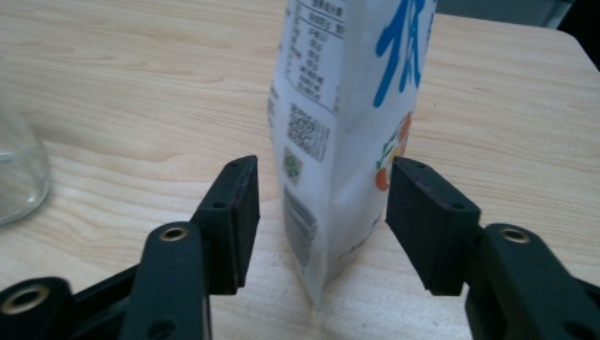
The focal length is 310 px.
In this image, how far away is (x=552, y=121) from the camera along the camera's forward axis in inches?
9.58

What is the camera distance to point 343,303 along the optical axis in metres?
0.144

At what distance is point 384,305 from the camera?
0.473ft

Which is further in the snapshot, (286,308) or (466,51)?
(466,51)

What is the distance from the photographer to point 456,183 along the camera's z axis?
0.197 m

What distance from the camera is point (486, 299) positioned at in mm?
65

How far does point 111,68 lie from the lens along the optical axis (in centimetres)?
28.4

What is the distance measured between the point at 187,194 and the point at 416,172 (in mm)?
141

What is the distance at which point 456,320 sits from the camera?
0.459 ft

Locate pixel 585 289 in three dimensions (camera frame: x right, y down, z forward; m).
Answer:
(0.052, 0.022, 0.056)

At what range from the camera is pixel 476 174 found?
0.203 meters

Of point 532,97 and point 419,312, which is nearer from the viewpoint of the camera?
point 419,312

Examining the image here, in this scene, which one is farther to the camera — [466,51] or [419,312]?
[466,51]

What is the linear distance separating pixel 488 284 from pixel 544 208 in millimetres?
162

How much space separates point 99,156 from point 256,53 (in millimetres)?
175

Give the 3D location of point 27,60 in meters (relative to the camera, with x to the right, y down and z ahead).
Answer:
(-0.259, -0.104, 0.291)

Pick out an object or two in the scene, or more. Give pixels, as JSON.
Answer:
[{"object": "upright pouch", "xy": [347, 128]}]

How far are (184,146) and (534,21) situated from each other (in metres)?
1.572
